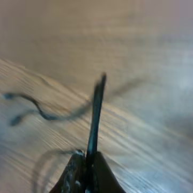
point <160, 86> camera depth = 209 mm
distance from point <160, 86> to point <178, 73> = 24 mm
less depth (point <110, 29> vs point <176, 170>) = point <176, 170>
